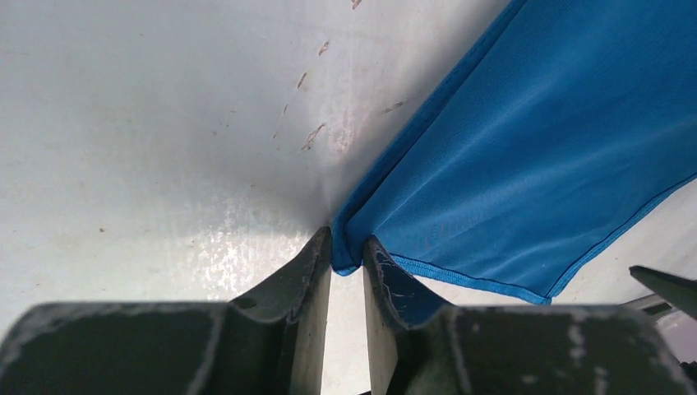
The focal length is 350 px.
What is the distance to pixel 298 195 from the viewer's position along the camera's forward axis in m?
0.13

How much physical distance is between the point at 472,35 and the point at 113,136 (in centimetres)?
11.4

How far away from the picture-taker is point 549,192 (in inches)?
7.86

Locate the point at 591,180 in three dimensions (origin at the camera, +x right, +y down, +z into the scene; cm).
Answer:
(14.4, -1.1, 21.0)

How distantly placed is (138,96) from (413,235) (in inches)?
4.94

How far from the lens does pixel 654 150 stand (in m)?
0.21

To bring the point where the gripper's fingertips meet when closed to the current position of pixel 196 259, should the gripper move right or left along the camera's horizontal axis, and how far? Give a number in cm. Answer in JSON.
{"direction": "left", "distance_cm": 5.8}

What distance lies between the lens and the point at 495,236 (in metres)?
0.21

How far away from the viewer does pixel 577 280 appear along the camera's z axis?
31.6 cm

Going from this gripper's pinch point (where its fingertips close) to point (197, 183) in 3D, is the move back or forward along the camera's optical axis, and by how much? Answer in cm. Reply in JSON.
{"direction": "back", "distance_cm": 3.4}

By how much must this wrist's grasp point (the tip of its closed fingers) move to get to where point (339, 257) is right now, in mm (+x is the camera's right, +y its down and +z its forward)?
(-3, 8, 6)

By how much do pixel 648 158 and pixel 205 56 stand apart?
0.838 feet

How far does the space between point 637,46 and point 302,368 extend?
7.19 inches

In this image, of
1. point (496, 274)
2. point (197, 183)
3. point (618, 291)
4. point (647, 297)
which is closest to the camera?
point (197, 183)

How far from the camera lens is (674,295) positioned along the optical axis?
24.1 centimetres

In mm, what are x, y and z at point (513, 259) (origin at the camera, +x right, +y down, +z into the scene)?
(108, 40, 234)

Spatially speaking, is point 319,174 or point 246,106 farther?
point 319,174

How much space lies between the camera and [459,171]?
0.15 meters

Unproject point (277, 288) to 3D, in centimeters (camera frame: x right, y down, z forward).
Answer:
(-1.8, 2.2, 8.7)

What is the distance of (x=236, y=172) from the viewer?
0.386 feet

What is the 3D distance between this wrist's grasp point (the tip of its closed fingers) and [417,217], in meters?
0.04

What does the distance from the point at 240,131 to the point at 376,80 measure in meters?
0.05

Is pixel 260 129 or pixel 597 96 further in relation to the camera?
pixel 597 96

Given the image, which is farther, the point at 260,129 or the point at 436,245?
the point at 436,245

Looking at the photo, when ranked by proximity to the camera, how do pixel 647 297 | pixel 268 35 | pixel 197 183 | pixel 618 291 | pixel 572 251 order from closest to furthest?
pixel 268 35 < pixel 197 183 < pixel 572 251 < pixel 618 291 < pixel 647 297

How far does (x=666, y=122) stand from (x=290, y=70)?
0.21m

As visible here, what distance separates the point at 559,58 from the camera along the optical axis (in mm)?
129
